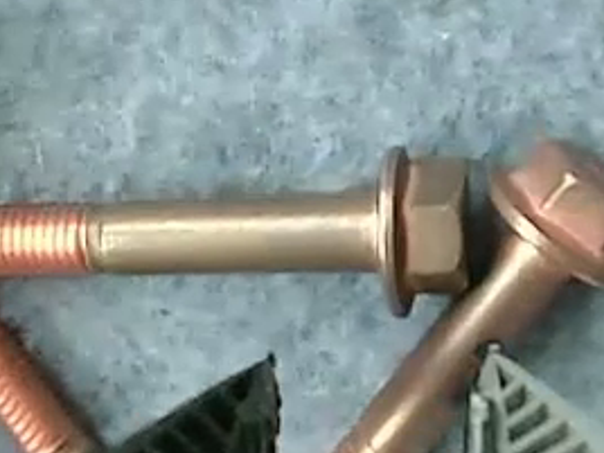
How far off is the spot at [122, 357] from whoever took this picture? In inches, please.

5.6in

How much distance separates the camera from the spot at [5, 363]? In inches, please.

5.5in

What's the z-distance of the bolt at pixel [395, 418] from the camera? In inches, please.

5.1in

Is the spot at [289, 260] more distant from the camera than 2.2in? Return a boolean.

true

